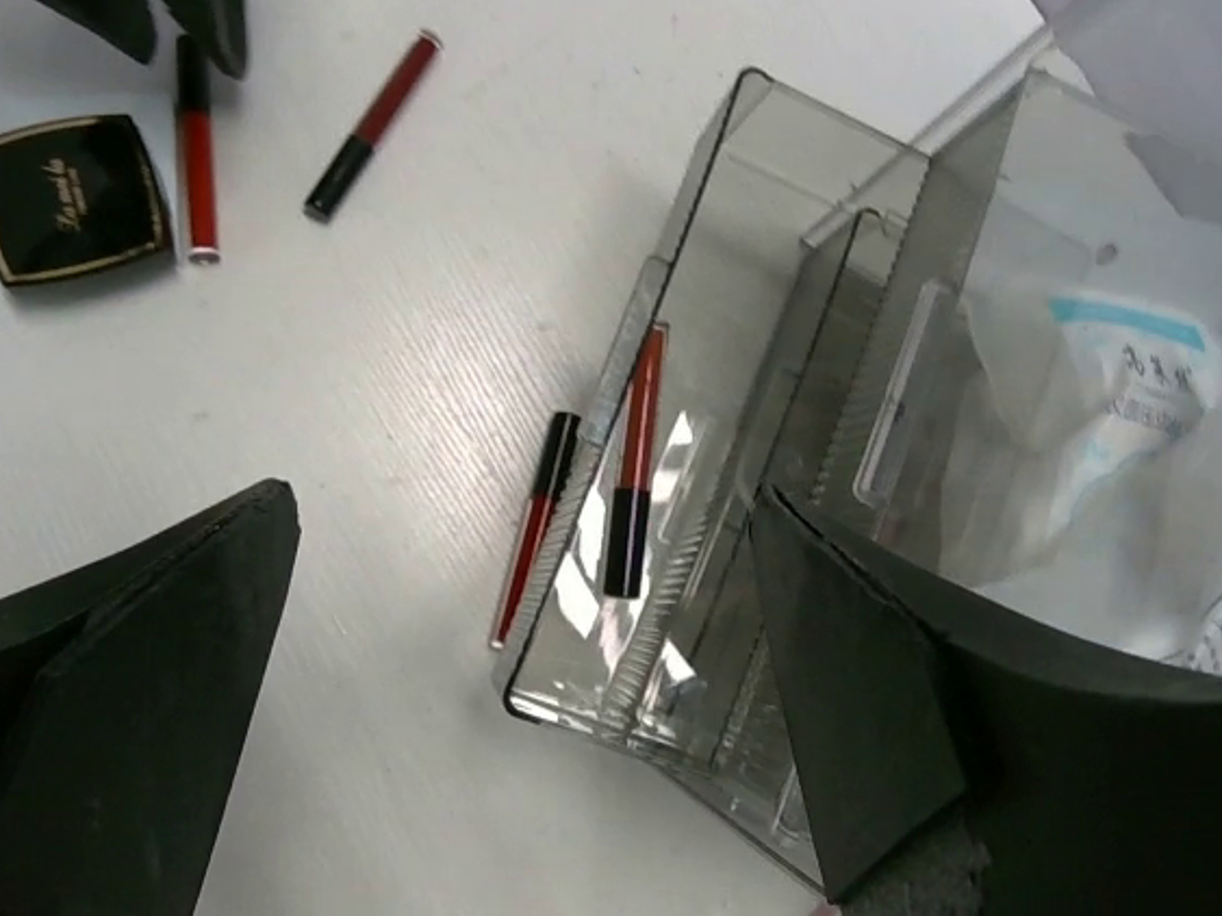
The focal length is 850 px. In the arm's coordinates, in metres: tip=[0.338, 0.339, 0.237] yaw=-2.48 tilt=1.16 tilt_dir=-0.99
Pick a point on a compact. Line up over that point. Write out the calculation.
Compact: at (68, 194)
Spot straight below the gripper: (448, 578)
Gap right in the picture ~ -0.158 m
Gap up in the picture ~ 0.142 m
Picture right, in the arm's axes = (cos(yaw), sin(yaw)) = (cos(-2.48), sin(-2.48)) = (-0.789, -0.614)
Picture up, in the arm's axes = (-sin(yaw), cos(yaw)) = (0.614, -0.789)
Move = gap right * picture right + gap up * picture up = -0.158 * (-0.789, -0.614) + 0.142 * (0.614, -0.789) = (0.212, -0.015) m
New position = tip + move = (0.338, 0.339) + (0.212, -0.015) = (0.550, 0.324) m
Distance to move = sqrt(0.212**2 + (-0.015)**2) = 0.213 m
Lined up to begin with (within 0.02 m)? 0.213 >= 0.02, so no
